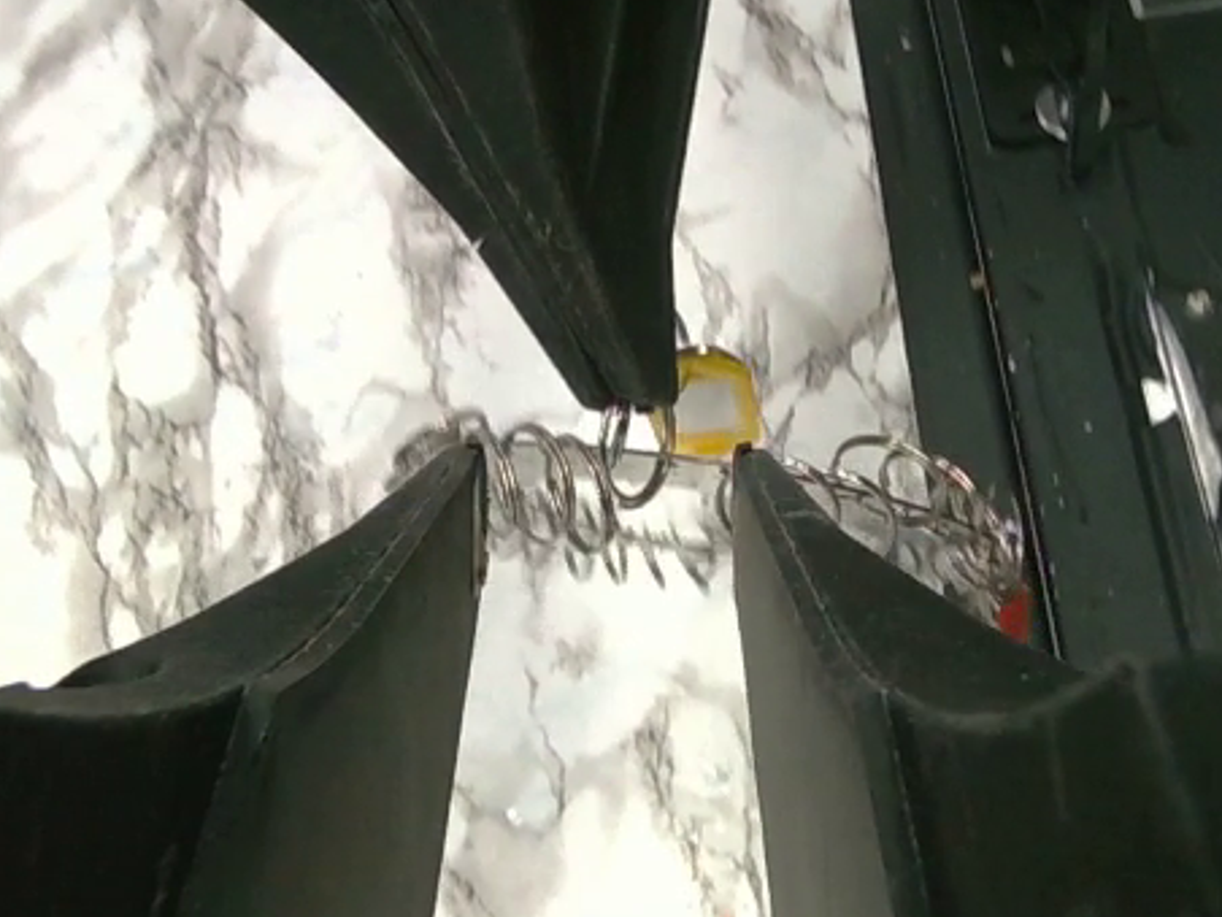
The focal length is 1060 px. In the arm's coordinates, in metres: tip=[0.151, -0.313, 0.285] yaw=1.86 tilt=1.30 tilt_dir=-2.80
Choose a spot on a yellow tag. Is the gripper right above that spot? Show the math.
Yellow tag: pixel (717, 417)
Where the gripper would land: (767, 679)
Gap right in the image ≈ 0.012 m (measured parallel to the ground, though from here the point appears left of the landing spot)
Gap up in the image ≈ 0.022 m
Image right, in the arm's axes = (cos(yaw), sin(yaw)) = (cos(1.86), sin(1.86)) = (-0.285, 0.958)
Image up, in the arm's axes = (-sin(yaw), cos(yaw)) = (-0.958, -0.285)
Move = gap right × image right + gap up × image up = 0.012 × (-0.285, 0.958) + 0.022 × (-0.958, -0.285) = (-0.024, 0.005) m
Target = tip + move = (0.151, -0.313) + (-0.024, 0.005) = (0.127, -0.308) m
Length of the move = √((-0.024)² + 0.005²) = 0.025 m
Lined up (within 0.02 m)? 0.025 ≥ 0.02, so no
